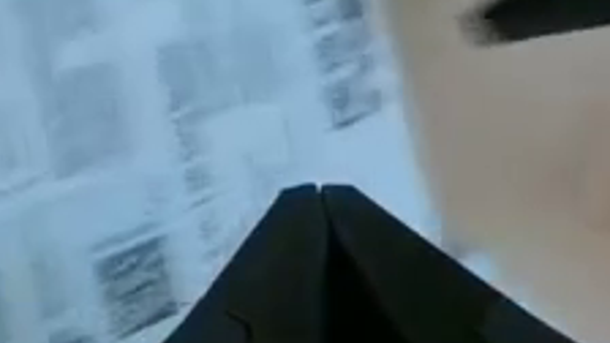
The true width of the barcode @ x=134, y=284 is 12 millimetres.
